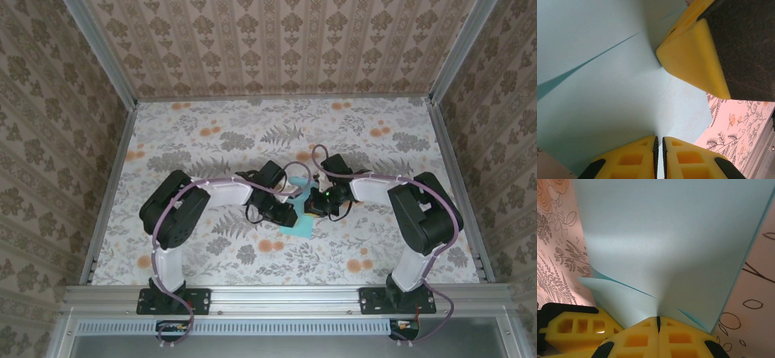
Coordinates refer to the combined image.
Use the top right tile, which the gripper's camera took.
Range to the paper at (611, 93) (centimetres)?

7.1 cm

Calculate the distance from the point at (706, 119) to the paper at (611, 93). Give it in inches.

3.5 in

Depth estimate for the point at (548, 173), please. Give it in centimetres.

6.1 cm

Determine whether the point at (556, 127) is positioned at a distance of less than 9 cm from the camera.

Yes

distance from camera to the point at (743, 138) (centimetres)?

19.0 cm

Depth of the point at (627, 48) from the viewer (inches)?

2.8 in

